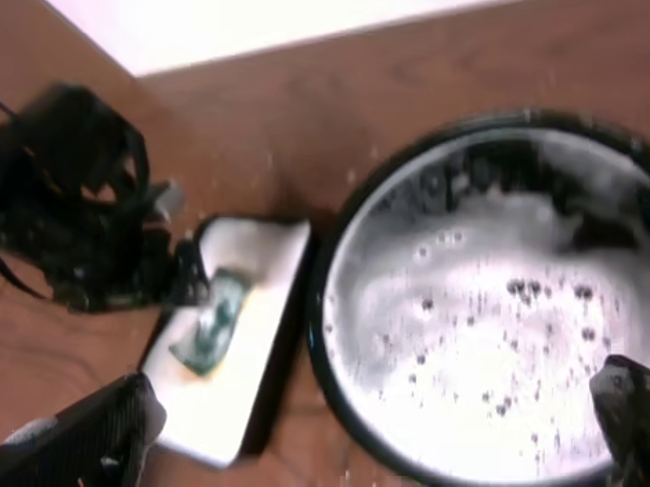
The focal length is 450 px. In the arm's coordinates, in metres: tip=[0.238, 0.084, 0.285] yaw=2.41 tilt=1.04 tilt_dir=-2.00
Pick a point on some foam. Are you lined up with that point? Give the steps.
Foam: pixel (506, 334)
Spot straight below the gripper: (546, 472)
Offset right in the image: about -0.013 m
Offset up in the image: about 0.104 m
Image right, in the arm's axes = (cos(yaw), sin(yaw)) = (cos(2.41), sin(2.41)) = (-0.744, 0.668)
Image up, in the arm's axes = (-sin(yaw), cos(yaw)) = (-0.668, -0.744)
Move = offset right * image right + offset up * image up = -0.013 * (-0.744, 0.668) + 0.104 * (-0.668, -0.744) = (-0.060, -0.086) m
New position = tip + move = (0.238, 0.084) + (-0.060, -0.086) = (0.178, -0.002) m
Length of the move = sqrt((-0.060)^2 + (-0.086)^2) = 0.105 m
Lined up (within 0.02 m)? 0.105 >= 0.02, so no
